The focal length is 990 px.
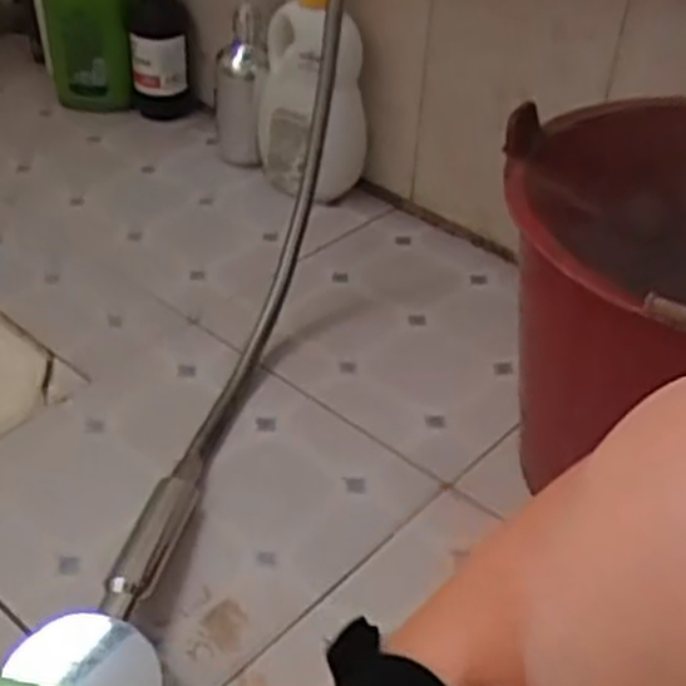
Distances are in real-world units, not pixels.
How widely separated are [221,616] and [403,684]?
0.39 metres

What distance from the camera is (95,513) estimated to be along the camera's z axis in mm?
749

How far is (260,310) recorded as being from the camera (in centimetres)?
91.4

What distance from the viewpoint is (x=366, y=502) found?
0.76 m

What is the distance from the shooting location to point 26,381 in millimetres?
864

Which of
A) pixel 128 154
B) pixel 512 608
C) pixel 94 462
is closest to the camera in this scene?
pixel 512 608

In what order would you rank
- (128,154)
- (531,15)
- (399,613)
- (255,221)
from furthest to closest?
(128,154), (255,221), (531,15), (399,613)

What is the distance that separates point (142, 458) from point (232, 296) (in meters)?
0.21

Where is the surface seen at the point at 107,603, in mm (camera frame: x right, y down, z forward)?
(-153, 169, 646)

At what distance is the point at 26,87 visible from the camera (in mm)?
1275

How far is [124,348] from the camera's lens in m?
0.91

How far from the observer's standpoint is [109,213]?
1.06 metres

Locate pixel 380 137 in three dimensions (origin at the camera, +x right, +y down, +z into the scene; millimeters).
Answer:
(40, -222, 1065)

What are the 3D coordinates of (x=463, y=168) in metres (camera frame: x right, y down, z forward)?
(0.123, -0.178, 1.010)

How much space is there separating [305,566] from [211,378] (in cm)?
21.4

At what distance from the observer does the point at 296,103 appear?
99.4cm

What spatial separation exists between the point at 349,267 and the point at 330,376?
15.9 cm

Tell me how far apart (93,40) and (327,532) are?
26.57 inches

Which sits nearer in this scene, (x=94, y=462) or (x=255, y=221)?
(x=94, y=462)

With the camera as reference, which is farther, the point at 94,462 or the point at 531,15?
the point at 531,15

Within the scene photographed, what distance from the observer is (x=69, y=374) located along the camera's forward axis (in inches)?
34.49

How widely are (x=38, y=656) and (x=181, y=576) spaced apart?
0.12 metres

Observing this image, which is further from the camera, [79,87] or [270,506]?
[79,87]
